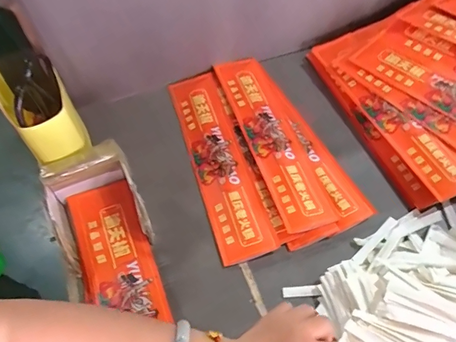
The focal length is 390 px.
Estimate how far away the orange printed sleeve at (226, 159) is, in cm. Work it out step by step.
Opposite edges: (192, 77), (253, 259)
Actual span ~ 27.9 cm
Apparent span = sqrt((253 - 192)**2 + (259 - 77)**2) = 192 px
Distance = focal length * actual span / apparent span = 390 * 27.9 / 192 = 56.7 cm
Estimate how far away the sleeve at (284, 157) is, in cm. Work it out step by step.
Opposite edges: (239, 60), (316, 228)
Actual span ~ 27.5 cm
Apparent span = sqrt((316 - 239)**2 + (228 - 60)**2) = 185 px
Distance = focal length * actual span / apparent span = 390 * 27.5 / 185 = 58.0 cm
